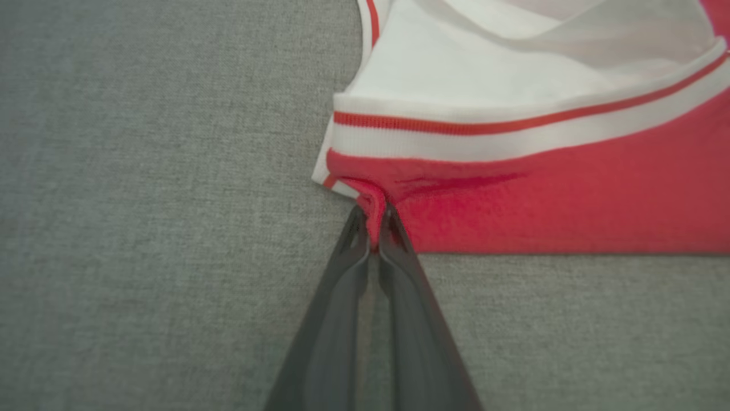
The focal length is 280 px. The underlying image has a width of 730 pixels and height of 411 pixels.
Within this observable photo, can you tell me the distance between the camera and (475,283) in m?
0.091

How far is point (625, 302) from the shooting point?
9.2 centimetres

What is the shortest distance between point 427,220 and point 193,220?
0.262 ft

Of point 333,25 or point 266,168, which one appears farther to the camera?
point 333,25

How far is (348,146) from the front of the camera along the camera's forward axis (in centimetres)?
9.2

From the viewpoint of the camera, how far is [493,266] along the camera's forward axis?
0.094 m

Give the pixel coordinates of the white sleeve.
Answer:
(512, 75)

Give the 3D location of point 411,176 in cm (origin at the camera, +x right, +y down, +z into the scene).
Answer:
(1.6, -0.7, 9.5)

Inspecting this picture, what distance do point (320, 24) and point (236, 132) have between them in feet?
0.228

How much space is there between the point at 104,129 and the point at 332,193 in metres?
0.094

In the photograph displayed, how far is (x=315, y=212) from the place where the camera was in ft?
0.315

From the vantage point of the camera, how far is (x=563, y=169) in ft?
0.347

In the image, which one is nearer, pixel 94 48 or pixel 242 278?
pixel 242 278

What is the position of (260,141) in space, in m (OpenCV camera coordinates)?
(-0.039, -0.021, 0.105)

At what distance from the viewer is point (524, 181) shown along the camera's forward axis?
0.104 m

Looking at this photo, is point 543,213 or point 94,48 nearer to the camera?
point 543,213

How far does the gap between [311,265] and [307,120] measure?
2.20 inches

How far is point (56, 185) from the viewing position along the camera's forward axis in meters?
0.095
